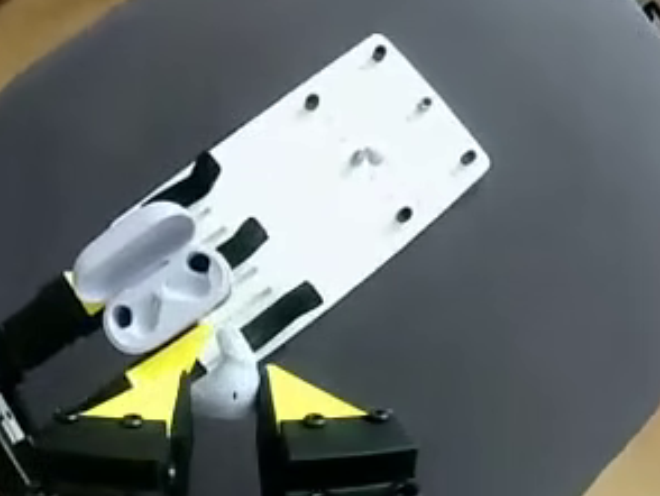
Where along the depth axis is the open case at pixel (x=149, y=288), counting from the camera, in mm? approximately 157 mm
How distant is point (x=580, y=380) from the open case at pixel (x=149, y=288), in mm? approximately 416 mm
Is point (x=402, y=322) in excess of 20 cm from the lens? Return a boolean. true
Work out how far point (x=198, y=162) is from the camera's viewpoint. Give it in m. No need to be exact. approximately 0.34 m
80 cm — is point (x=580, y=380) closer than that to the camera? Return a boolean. true
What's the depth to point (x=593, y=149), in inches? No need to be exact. approximately 17 in
